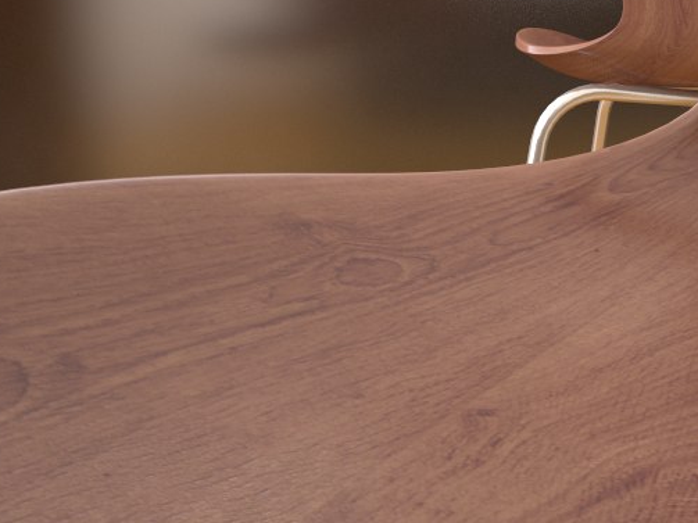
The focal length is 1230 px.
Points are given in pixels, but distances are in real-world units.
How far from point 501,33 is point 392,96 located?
0.20 m

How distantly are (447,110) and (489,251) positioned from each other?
1714mm

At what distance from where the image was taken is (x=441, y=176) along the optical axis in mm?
262

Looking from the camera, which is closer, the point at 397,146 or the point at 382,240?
the point at 382,240

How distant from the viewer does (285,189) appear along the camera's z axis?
0.24 meters

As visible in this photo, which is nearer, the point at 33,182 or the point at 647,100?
the point at 647,100

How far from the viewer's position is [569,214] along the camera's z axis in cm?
25

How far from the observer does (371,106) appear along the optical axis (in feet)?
6.48

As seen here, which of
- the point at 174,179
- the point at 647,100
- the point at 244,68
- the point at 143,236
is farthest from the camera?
the point at 244,68

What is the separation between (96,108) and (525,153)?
30.3 inches

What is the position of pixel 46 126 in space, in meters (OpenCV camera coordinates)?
(-0.54, -0.24, 2.20)

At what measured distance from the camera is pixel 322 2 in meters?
1.97

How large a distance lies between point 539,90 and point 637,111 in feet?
0.50

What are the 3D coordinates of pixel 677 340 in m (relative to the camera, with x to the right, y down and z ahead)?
(0.06, 0.01, 0.21)

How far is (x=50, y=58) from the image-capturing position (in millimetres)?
2169

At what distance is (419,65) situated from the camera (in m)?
1.93

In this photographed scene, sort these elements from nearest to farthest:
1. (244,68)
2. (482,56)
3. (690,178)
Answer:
(690,178), (482,56), (244,68)

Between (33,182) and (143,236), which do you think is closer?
(143,236)

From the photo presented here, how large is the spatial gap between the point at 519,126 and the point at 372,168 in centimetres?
25

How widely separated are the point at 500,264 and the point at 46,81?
2.05 metres

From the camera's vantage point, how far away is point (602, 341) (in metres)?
0.21

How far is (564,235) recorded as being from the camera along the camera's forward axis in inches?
9.7

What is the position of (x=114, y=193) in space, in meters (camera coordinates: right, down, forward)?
(-0.04, -0.01, 0.21)
